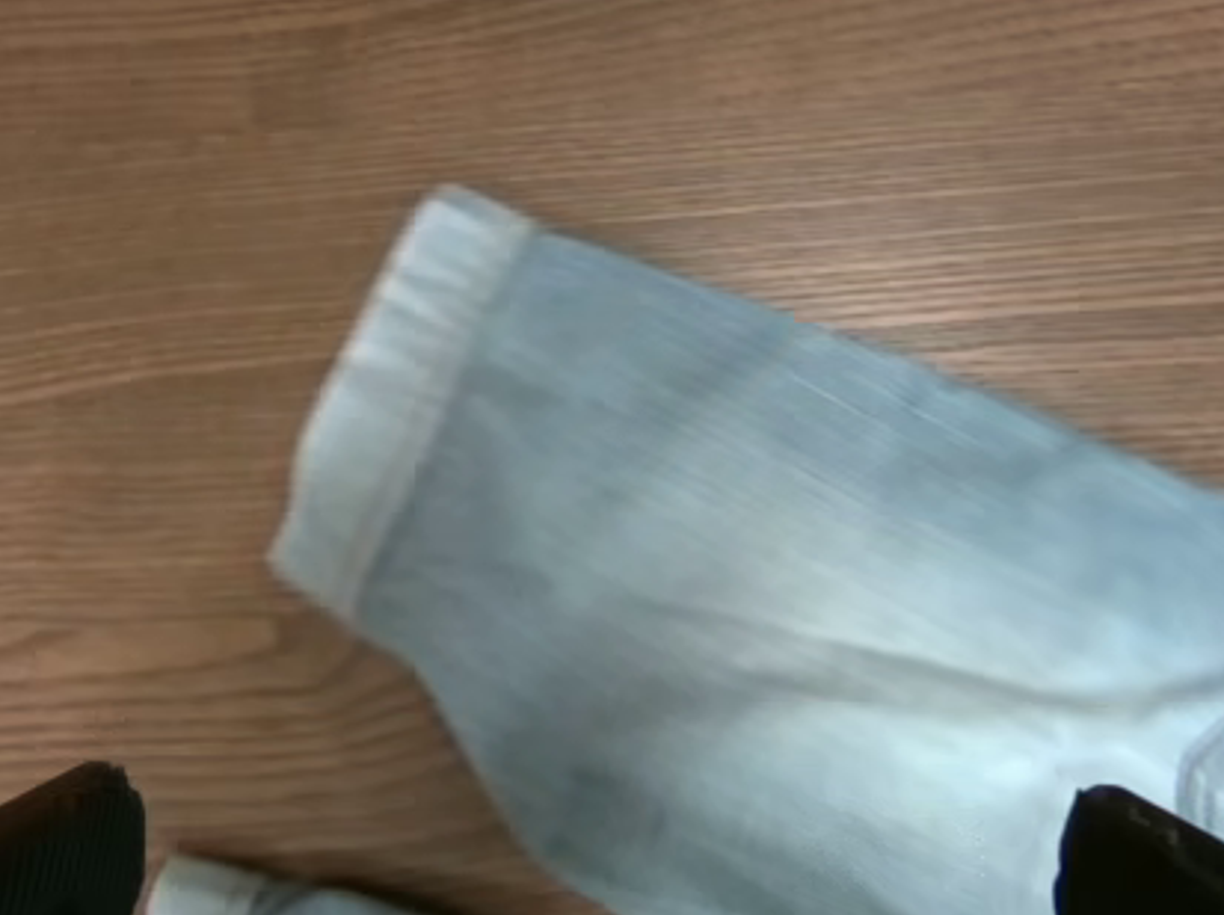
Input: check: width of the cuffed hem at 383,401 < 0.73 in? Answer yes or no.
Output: no
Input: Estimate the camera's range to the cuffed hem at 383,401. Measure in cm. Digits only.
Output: 33.8
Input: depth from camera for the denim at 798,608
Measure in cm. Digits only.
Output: 33.4
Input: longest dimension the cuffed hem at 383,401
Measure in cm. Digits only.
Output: 15.2
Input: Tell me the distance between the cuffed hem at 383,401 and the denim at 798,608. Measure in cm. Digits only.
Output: 16.2
